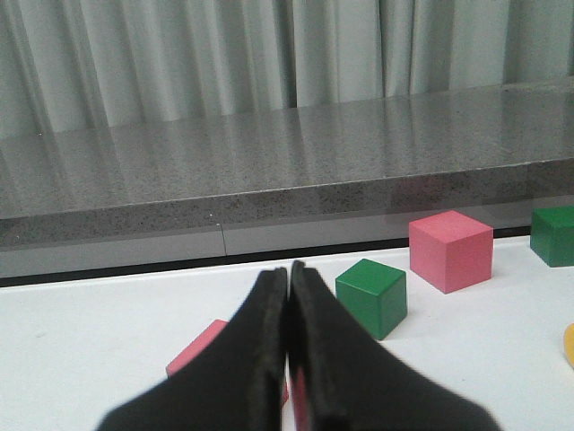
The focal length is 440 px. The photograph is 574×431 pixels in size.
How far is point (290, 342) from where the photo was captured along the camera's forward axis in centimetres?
10.8

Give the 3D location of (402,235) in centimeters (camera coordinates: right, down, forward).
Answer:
(14.8, 5.2, 56.9)

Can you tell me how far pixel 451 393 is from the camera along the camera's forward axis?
6.5 cm

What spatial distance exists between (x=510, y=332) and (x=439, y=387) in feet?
1.277

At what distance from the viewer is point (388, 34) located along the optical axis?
3.540ft

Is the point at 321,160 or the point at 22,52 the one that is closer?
the point at 321,160

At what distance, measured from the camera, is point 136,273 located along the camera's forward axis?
585 mm

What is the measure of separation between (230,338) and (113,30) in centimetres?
116.5

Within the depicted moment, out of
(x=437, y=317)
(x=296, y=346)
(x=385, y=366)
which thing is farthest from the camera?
(x=437, y=317)

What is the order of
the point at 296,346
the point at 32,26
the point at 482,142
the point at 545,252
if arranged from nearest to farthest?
the point at 296,346 → the point at 545,252 → the point at 482,142 → the point at 32,26

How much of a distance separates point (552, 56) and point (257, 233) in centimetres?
97.4

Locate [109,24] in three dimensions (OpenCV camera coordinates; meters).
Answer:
(-0.430, -0.413, 1.073)

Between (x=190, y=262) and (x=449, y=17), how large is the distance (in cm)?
91.7

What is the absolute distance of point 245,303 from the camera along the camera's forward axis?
0.099 metres

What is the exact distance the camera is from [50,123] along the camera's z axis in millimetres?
1155

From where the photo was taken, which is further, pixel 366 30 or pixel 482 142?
pixel 366 30

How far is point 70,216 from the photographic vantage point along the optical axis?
1.786 ft

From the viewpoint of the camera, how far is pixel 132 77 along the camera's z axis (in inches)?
44.56

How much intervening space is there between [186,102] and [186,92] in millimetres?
27

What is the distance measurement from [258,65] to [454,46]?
0.499m

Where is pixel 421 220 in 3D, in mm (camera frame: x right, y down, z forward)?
(151, 28, 496)

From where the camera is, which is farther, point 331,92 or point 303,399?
point 331,92

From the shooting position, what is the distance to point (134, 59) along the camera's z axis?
3.658 feet
